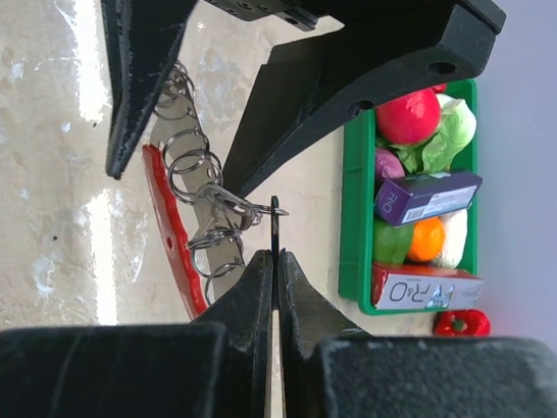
1. Check: the spot at (82, 220) nearer than 7.1 inches to camera? Reply YES or NO.
NO
2. How far off is the spot at (497, 121) from the spot at (499, 202)? Report lengths in inches. Tell me briefly.
Straight line: 5.0 inches.
3. Camera distance of the spot at (497, 121)? Report lengths in inches. Tell me briefly.
24.8 inches or so.
4. Can you estimate how far the spot at (242, 51) is from the spot at (223, 43)? Report lengths in inches. Answer in a sentence.
I'd say 1.0 inches.
5. Compute the depth of the spot at (242, 51) in camera coordinates. Report lengths in inches. Tell me briefly.
Estimated at 19.0 inches.
6. In this picture, how far from the camera is the spot at (203, 154)? Report lengths in inches. Tell me briefly.
Roughly 6.6 inches from the viewpoint.
7. Depth to the spot at (53, 85), please. Report lengths in inches. Answer in a sentence.
It's 14.5 inches away.
8. Need depth of the spot at (223, 43) from the camera. Report lengths in inches. Answer in a sentence.
The depth is 18.5 inches.
